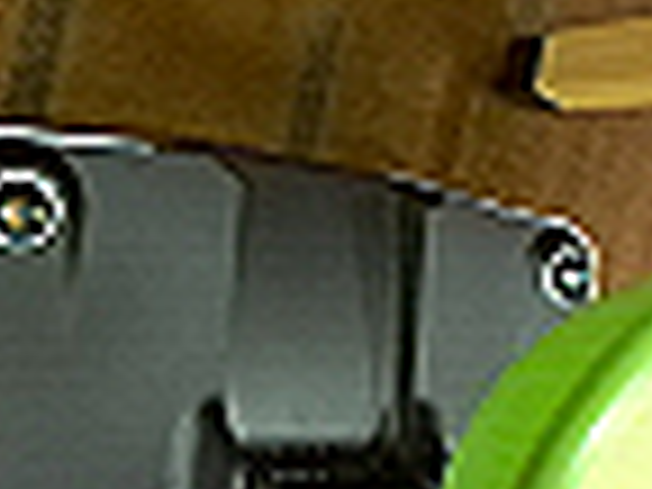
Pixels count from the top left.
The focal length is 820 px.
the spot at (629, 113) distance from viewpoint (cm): 129.7
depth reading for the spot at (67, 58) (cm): 84.7
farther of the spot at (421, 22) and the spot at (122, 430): spot at (421, 22)
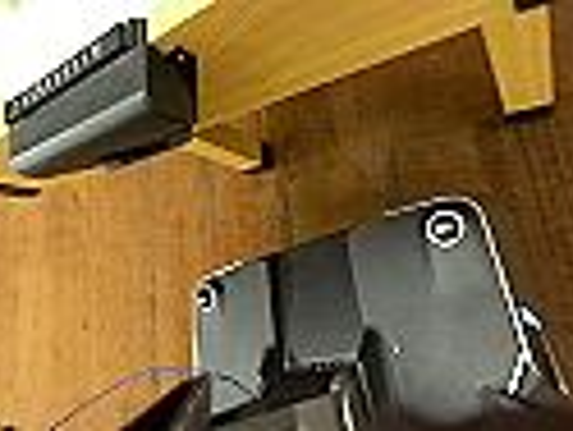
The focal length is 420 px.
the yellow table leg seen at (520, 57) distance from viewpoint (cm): 63.5
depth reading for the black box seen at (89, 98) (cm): 33.1
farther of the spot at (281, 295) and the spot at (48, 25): spot at (281, 295)
